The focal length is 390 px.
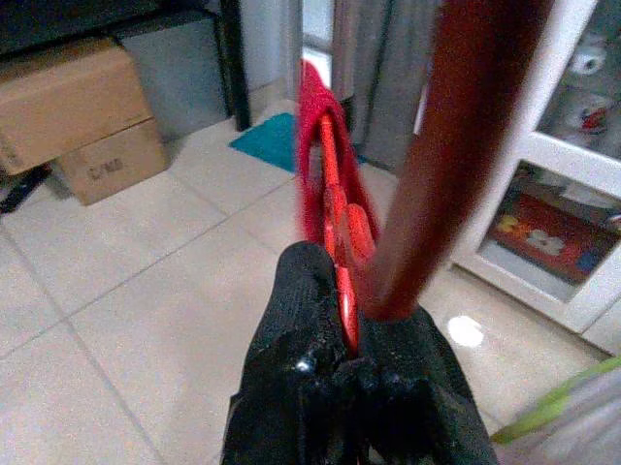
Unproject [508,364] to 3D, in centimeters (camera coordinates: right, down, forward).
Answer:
(45.2, 31.4, 87.5)

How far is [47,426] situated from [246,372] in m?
1.008

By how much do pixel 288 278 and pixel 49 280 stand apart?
125.5 cm

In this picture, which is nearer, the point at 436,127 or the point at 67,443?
the point at 436,127

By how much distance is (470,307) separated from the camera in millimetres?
978

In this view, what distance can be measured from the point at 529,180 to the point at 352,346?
0.916 metres

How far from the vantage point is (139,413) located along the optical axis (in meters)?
0.832

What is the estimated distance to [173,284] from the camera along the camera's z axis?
1.061 m

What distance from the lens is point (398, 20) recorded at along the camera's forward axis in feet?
3.314

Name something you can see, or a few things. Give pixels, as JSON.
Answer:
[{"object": "red hanger", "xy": [340, 242]}]

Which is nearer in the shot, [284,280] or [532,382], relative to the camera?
[284,280]

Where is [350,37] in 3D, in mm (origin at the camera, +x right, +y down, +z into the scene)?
(100, -435, 907)

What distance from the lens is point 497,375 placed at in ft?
2.821

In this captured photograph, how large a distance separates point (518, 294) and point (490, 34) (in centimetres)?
104.0

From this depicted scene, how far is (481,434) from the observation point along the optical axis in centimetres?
5.8

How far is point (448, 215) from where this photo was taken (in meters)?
0.059

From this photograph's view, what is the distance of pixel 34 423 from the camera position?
0.824m

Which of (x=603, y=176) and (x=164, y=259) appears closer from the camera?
(x=603, y=176)
